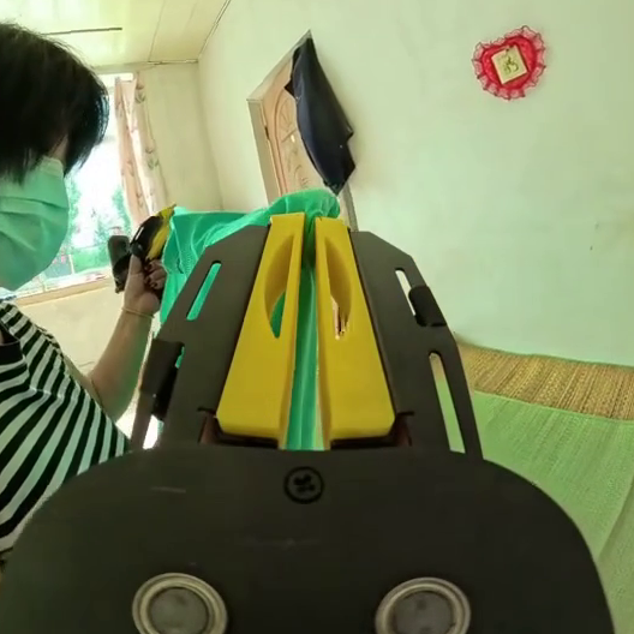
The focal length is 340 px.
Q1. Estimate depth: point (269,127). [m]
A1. 2.069 meters.

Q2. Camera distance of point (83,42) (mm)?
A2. 1657 millimeters.

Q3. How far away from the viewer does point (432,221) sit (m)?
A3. 1.228 meters.

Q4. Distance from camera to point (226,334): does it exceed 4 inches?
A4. Nope.

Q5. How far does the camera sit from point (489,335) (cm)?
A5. 121.4 centimeters.

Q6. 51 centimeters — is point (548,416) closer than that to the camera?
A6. Nope.

